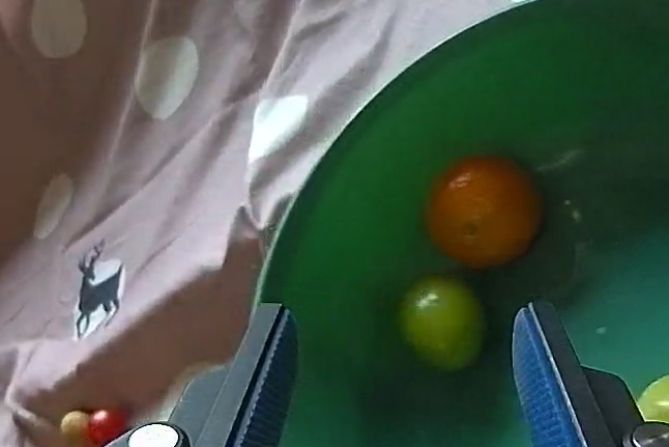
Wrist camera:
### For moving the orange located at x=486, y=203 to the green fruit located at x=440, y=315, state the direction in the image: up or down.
down

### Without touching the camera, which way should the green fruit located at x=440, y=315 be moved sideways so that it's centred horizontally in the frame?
left

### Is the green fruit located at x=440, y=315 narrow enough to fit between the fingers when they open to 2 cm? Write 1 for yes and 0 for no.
0

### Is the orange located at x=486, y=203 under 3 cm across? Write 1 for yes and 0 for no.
0

